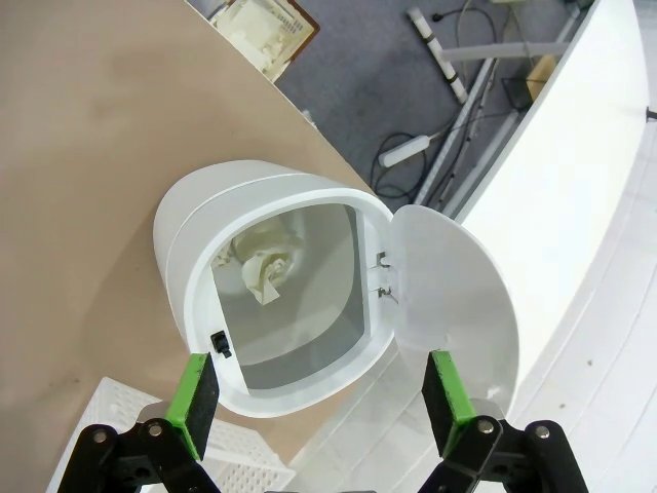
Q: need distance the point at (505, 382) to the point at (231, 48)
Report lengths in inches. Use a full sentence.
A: Taking depth into account, the point at (505, 382) and the point at (231, 48) are 10.9 inches apart.
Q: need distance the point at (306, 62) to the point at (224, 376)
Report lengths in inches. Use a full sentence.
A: Taking depth into account, the point at (306, 62) and the point at (224, 376) are 48.1 inches apart.
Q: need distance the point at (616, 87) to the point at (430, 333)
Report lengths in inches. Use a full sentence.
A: Taking depth into account, the point at (616, 87) and the point at (430, 333) are 37.2 inches apart.
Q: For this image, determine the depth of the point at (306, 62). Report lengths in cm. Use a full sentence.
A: From the lens, the point at (306, 62) is about 116.7 centimetres away.
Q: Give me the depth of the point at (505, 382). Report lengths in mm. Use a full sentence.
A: Measured from the camera, the point at (505, 382) is 124 millimetres away.
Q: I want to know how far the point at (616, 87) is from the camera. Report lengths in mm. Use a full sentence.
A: The point at (616, 87) has a depth from the camera of 667 millimetres.
